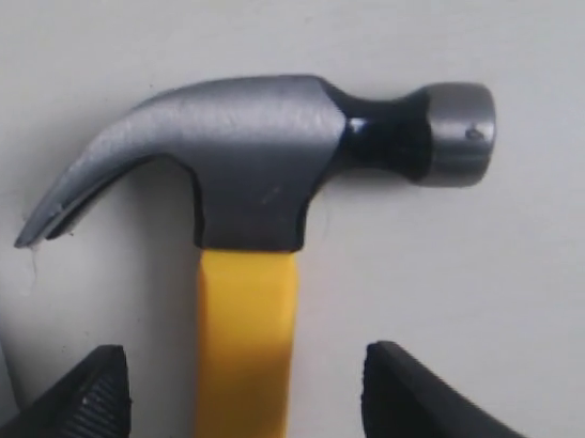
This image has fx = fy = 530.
Tell me the horizontal and vertical moves to align the end effector with the hammer located at column 258, row 141. In cm, please. Return JSON. Count right and up as positive.
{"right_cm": 0.2, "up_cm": 5.3}

What is the forward (approach-axis) distance from the jaw tips to the hammer located at column 258, row 141 in cm? Return JSON.
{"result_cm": 1.5}

